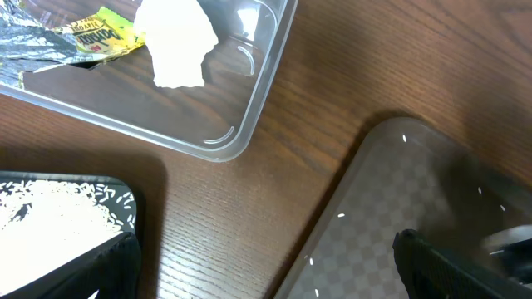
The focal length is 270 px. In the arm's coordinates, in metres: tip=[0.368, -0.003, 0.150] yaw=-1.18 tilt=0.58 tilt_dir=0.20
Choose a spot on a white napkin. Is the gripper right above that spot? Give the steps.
White napkin: at (172, 21)
Going straight down, the gripper lands at: (245, 205)
Gap right in the picture: about -0.066 m
Gap up in the picture: about 0.153 m
Picture right, in the arm's axes = (cos(yaw), sin(yaw)) = (cos(-1.18), sin(-1.18)) = (0.381, -0.925)
Picture up, in the arm's axes = (-sin(yaw), cos(yaw)) = (0.925, 0.381)
Move = gap right * picture right + gap up * picture up = -0.066 * (0.381, -0.925) + 0.153 * (0.925, 0.381) = (0.116, 0.119) m
Target = tip + move = (0.368, -0.003) + (0.116, 0.119) = (0.484, 0.116) m
Distance to move = sqrt(0.116^2 + 0.119^2) = 0.166 m
Lined up (within 0.02 m)? 0.166 >= 0.02, so no
